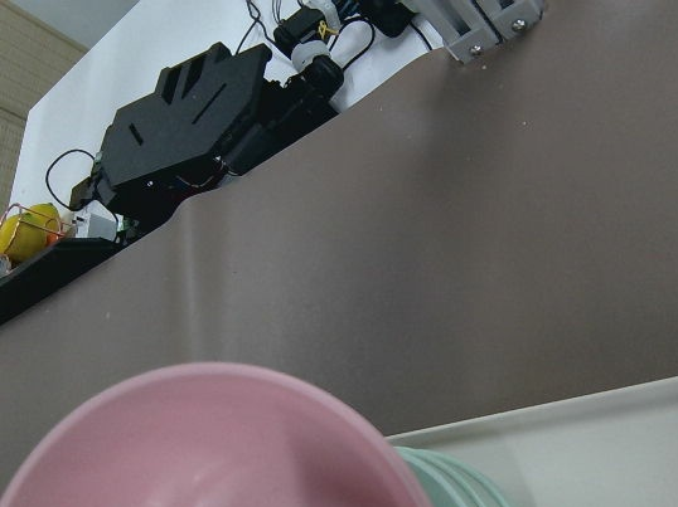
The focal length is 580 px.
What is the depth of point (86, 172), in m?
1.074
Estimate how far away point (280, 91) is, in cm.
59.0
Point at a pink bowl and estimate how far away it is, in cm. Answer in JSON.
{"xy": [214, 483], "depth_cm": 20.1}
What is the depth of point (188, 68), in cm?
63.9
